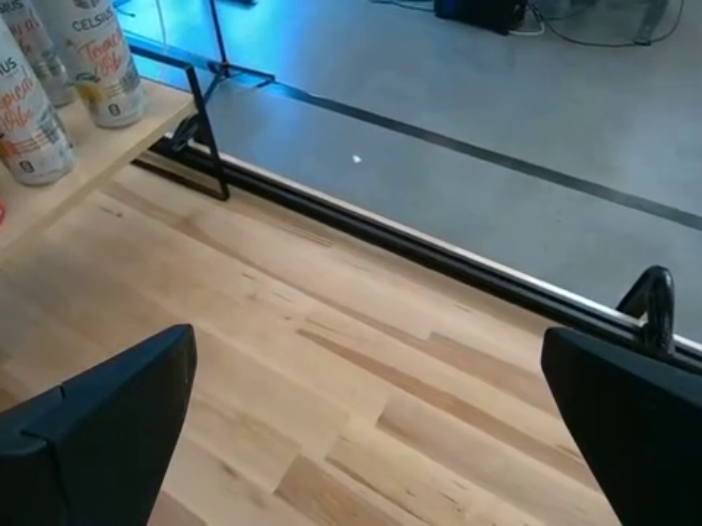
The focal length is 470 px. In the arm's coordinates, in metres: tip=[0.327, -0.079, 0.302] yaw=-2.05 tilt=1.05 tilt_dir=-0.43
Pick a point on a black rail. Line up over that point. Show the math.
Black rail: at (451, 269)
Where the gripper would land: below the picture
Offset right in the picture: about 0.088 m
Offset up in the picture: about 0.265 m
Picture right, in the arm's axes = (cos(yaw), sin(yaw)) = (cos(-2.05), sin(-2.05)) = (-0.461, -0.887)
Picture up, in the arm's axes = (-sin(yaw), cos(yaw)) = (0.887, -0.461)
Move = offset right * picture right + offset up * picture up = 0.088 * (-0.461, -0.887) + 0.265 * (0.887, -0.461) = (0.194, -0.200) m
New position = tip + move = (0.327, -0.079) + (0.194, -0.200) = (0.521, -0.279) m
Distance to move = sqrt(0.194^2 + (-0.200)^2) = 0.279 m
Lined up before moving (within 0.02 m)? 0.279 >= 0.02, so no
